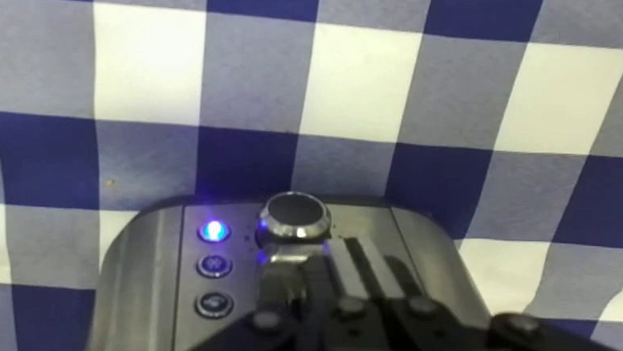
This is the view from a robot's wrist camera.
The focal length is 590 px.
Planning a pinch grasp on the round knob @ (x=295, y=214): how wide is it?
Answer:
about 2.4 cm
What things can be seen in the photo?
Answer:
There is a checked cloth, a silver appliance with a knob and buttons, and part of a dark gripper.
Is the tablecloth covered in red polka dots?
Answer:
No, the cloth has a blue and white checked pattern.
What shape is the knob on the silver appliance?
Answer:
The knob is round.
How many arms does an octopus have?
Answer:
An octopus has eight arms.
